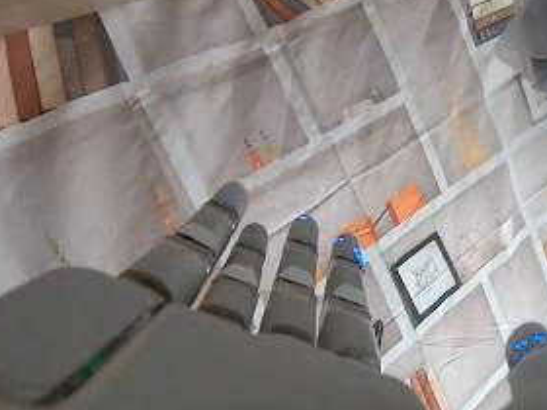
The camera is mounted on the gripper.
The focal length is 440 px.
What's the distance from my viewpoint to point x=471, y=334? 661 millimeters
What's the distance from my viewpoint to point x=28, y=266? 482 millimeters
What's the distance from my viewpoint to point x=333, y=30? 631 millimeters
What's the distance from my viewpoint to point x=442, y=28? 685 millimeters
